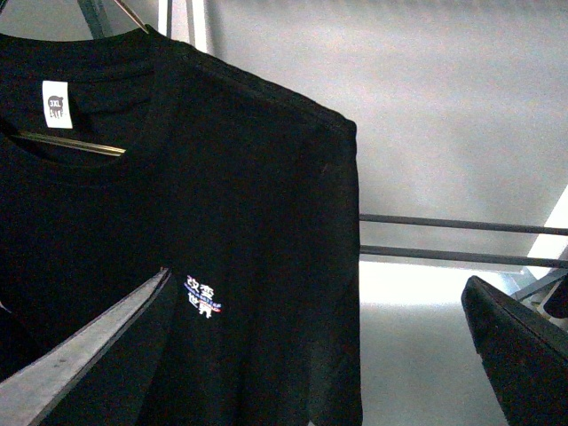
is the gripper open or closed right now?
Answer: it's open
What's the camera depth reading for the white neck label seen at [58, 106]? Tell me briefly.
Answer: Depth: 24.7cm.
If you measured straight from the point at [229, 91] to the black T-shirt seen at [223, 204] with a ruler, what would you get? Tell me briefly.
Answer: Estimated: 7.7cm.
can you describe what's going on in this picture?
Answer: a black t-shirt with a small printed logo on the chest is hanging from a thin gold-coloured hanger. two dark gripper fingers reach in from the lower left and right, and behind them are a pale grey surface and a pair of dark horizontal bars.
Estimate how far from the lens the point at [214, 140] is. Tell me briefly.
Answer: Approximately 23.4cm.
The black T-shirt seen at [223, 204]: less than 14cm from camera? (yes/no)
Answer: No.
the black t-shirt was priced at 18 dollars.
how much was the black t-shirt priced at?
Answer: 18 dollars
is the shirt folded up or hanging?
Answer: it's hanging up on a hanger.
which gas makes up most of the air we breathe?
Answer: nitrogen
